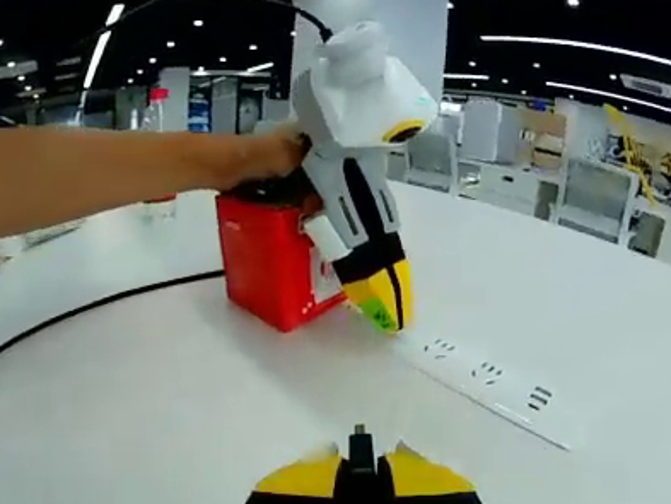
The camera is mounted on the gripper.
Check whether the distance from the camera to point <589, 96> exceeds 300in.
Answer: No.
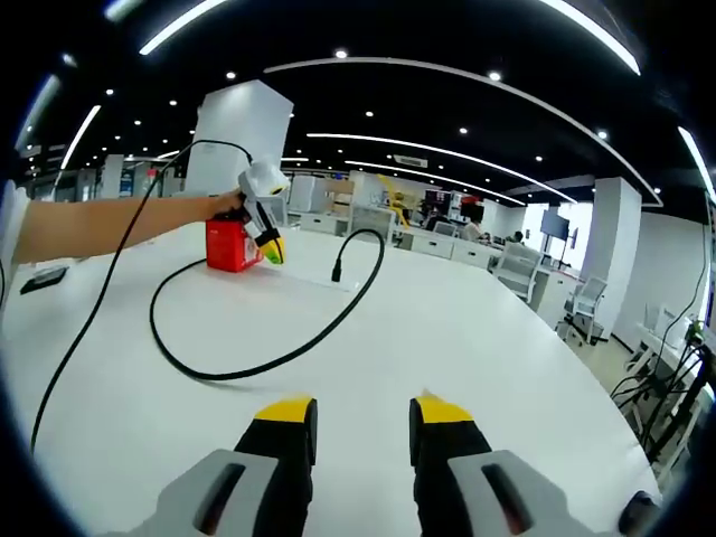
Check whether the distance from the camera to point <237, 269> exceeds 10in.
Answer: Yes.
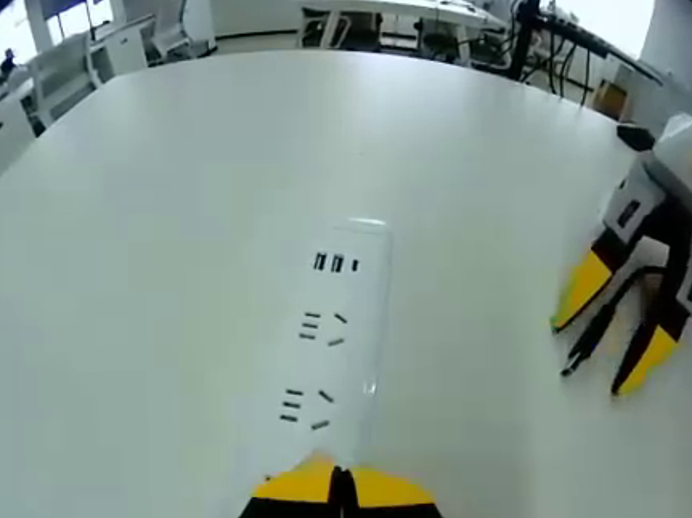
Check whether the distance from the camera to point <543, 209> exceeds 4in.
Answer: Yes.
